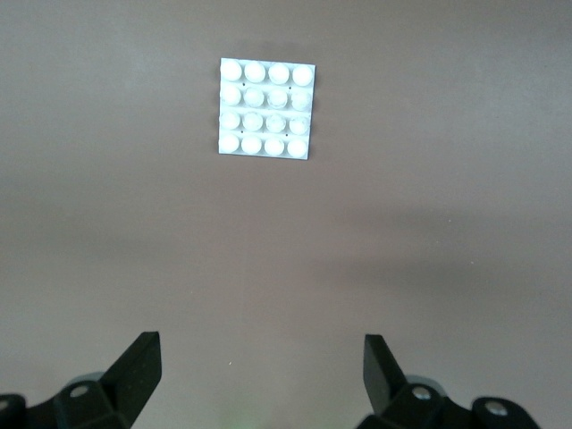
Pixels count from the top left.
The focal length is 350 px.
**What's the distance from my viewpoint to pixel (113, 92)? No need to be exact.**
48 cm.

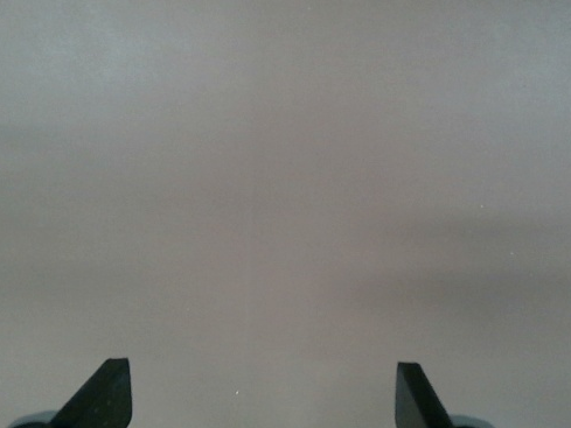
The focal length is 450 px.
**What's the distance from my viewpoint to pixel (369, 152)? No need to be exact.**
57 cm.

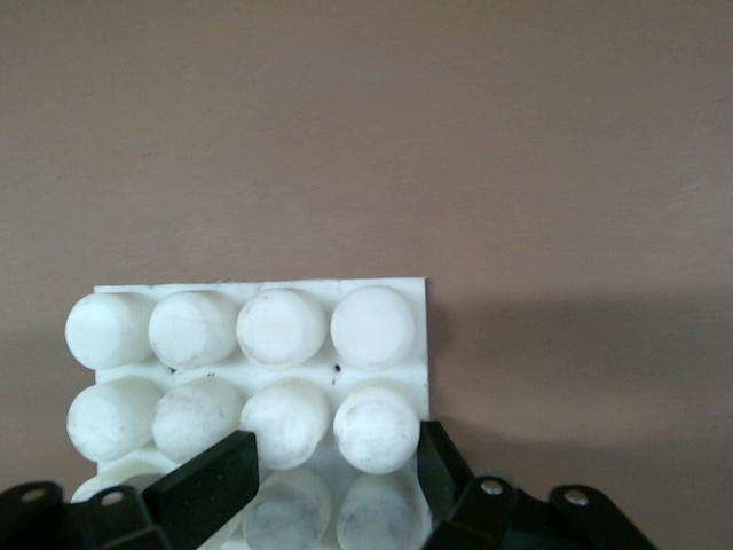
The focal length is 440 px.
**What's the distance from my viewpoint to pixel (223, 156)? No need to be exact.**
17 cm.

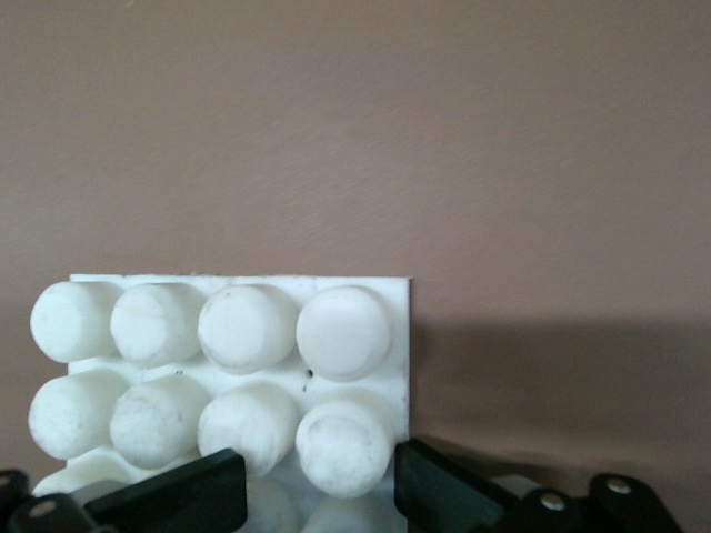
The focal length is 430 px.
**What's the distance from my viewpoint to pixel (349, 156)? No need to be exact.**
14 cm.

